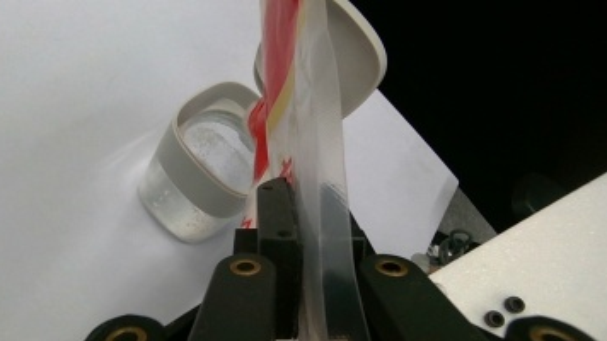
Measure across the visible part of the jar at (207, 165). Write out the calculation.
Real span ≈ 12.1 cm
Edge pixels: (173, 234), (246, 88)
Span in the image = √((246 - 173)² + (234 - 88)²) = 163 px
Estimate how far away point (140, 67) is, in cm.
34.0
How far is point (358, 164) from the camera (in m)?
0.43
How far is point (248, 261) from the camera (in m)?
0.08
